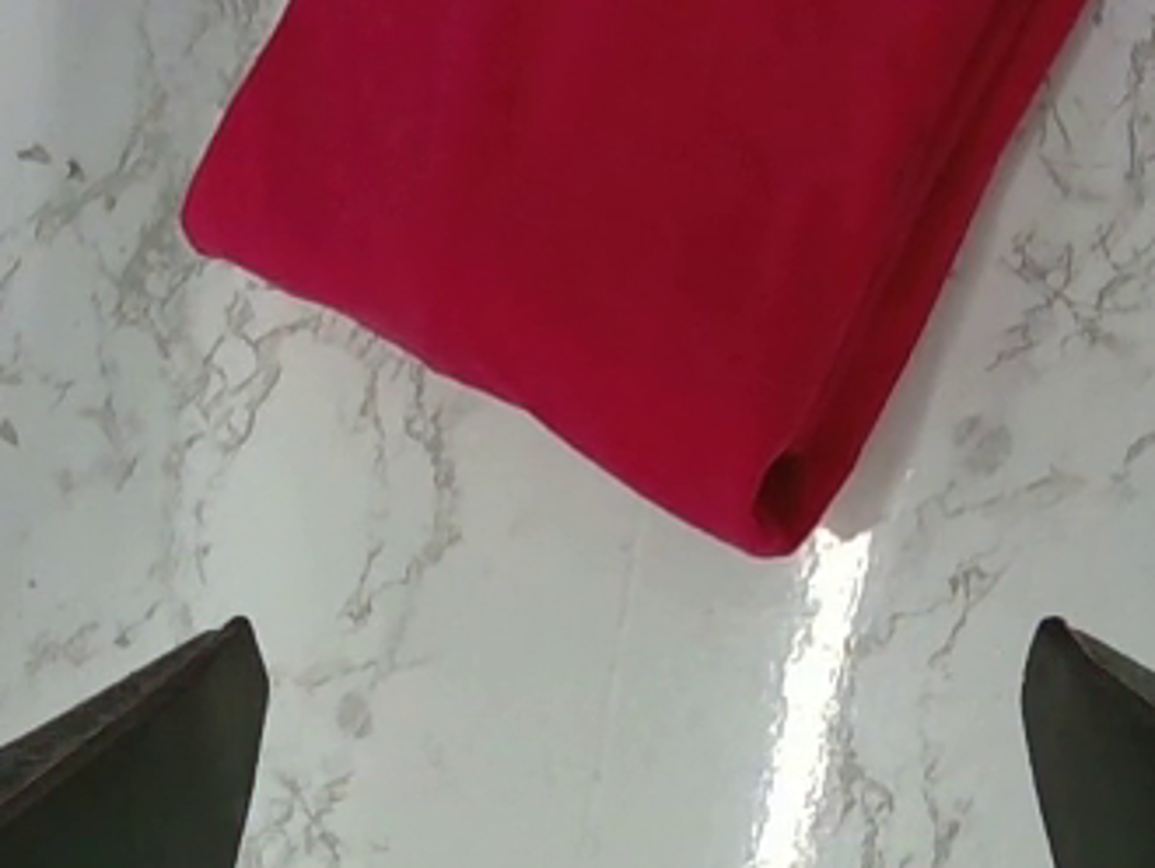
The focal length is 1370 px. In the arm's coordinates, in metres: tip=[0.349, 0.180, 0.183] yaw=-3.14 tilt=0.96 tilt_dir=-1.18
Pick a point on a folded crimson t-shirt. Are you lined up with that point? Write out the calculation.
Folded crimson t-shirt: pixel (698, 19)
Where the gripper would land, going straight down: (1010, 567)
Offset right in the image ≈ -0.057 m
Offset up in the image ≈ 0.117 m
Image right, in the arm's axes = (cos(yaw), sin(yaw)) = (cos(-3.14), sin(-3.14)) = (-1.000, -0.002)
Image up, in the arm's axes = (-sin(yaw), cos(yaw)) = (0.002, -1.000)
Move = offset right · image right + offset up · image up = -0.057 · (-1.000, -0.002) + 0.117 · (0.002, -1.000) = (0.057, -0.117) m
New position = tip + move = (0.349, 0.180) + (0.057, -0.117) = (0.406, 0.063) m
Length of the move = √(0.057² + (-0.117)²) = 0.130 m
Lined up (within 0.02 m)? 0.130 ≥ 0.02, so no
